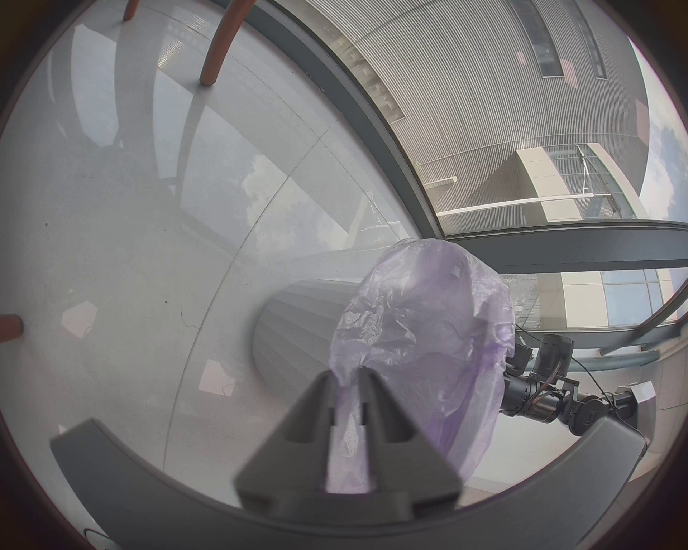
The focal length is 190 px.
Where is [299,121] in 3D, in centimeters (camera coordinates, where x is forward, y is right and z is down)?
(27.1, -8.3, -27.8)

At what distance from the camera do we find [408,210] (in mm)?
589

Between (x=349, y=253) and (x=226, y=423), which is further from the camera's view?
(x=349, y=253)

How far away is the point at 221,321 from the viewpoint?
19.0cm

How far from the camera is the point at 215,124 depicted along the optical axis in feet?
0.560

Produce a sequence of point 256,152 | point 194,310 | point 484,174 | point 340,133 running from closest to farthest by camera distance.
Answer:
1. point 194,310
2. point 256,152
3. point 340,133
4. point 484,174

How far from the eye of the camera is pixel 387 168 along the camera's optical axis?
1.546ft

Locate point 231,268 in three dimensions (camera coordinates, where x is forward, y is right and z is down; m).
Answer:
(0.201, -0.136, -0.010)

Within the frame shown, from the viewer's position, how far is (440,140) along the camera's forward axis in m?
0.414

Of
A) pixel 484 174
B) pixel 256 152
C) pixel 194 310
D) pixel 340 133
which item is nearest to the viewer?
pixel 194 310

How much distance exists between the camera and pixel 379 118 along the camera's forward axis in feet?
1.290

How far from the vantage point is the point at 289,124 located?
257 millimetres

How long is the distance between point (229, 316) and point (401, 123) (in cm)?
58.7

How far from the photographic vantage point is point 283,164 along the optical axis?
0.254m

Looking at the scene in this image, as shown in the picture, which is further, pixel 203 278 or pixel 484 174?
pixel 484 174

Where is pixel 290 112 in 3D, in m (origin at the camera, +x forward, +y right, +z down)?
(0.255, -0.098, -0.289)

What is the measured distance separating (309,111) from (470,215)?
61.9 cm

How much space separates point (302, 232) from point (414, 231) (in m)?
0.463

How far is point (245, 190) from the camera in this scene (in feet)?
0.695

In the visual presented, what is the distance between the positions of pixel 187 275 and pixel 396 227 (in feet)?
1.649

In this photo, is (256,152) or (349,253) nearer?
(256,152)

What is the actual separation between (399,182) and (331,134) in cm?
25.5
